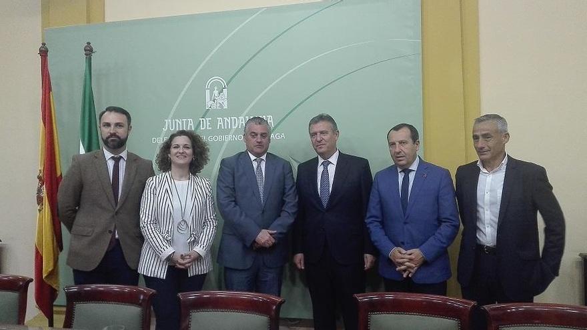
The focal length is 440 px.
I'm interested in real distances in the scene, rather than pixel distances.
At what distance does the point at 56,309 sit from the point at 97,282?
1.40 metres

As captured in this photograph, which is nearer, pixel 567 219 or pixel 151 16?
pixel 567 219

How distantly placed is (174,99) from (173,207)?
134 cm

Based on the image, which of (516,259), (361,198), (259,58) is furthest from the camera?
(259,58)

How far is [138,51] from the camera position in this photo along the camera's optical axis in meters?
3.72

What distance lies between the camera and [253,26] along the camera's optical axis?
139 inches

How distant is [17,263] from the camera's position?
4027 millimetres

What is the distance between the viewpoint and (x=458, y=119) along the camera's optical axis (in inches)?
126

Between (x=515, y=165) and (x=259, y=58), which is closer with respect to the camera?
(x=515, y=165)

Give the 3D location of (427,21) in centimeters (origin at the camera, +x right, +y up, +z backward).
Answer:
(100, 107, -327)

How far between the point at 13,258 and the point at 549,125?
15.3ft

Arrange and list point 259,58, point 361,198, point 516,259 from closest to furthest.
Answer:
point 516,259, point 361,198, point 259,58

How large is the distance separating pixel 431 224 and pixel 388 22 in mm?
1593

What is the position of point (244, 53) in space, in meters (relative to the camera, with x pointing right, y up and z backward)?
(-0.40, 0.91, -3.55)

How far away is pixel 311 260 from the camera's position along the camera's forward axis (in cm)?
286

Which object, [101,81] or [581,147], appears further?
[101,81]

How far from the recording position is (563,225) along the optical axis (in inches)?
93.8

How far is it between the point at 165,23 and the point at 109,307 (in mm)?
2550

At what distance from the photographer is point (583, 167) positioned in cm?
311

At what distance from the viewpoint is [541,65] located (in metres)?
3.17

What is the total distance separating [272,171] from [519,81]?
1921 millimetres

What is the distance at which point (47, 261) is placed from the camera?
3.19 m

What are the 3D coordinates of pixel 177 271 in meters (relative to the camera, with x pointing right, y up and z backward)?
(-0.71, -0.65, -2.68)
